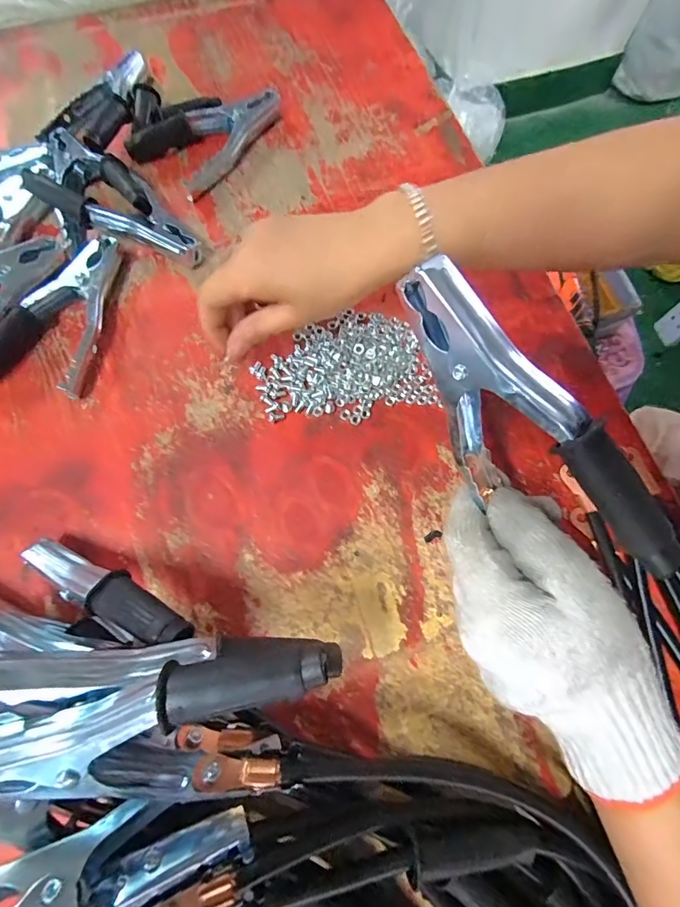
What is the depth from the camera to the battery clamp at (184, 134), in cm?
39.9
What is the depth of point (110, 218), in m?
0.340
